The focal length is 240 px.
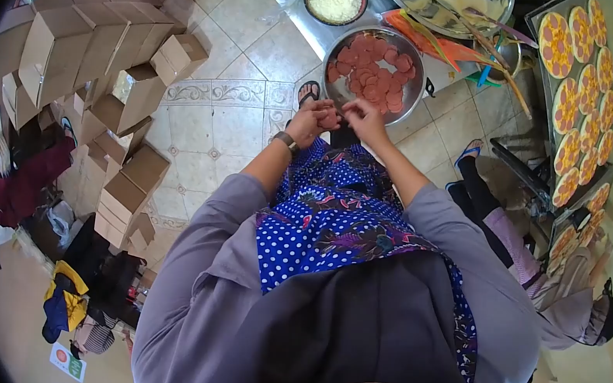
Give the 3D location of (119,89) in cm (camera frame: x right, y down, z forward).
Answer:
(-105.0, -55.3, 91.6)

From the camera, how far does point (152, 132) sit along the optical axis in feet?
4.166

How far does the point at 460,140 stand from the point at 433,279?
1372 mm

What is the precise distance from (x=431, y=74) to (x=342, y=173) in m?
0.435

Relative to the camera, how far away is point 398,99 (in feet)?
1.907

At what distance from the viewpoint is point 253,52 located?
1.014 metres

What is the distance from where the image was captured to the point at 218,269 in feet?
0.597

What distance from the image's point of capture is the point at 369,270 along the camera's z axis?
0.675 ft

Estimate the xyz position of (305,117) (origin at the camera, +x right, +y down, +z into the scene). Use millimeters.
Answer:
(-3, -145, 453)

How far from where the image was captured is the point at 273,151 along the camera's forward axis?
433 millimetres

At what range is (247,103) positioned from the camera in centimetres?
117.8

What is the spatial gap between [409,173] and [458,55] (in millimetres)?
442

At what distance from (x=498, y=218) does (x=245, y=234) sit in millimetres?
1158

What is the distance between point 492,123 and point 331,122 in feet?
4.174

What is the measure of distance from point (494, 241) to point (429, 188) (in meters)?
0.765

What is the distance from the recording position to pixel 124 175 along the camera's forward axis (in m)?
0.951

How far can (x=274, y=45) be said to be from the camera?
3.222 feet

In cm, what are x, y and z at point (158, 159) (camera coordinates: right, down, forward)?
(-100.8, -21.1, 138.0)
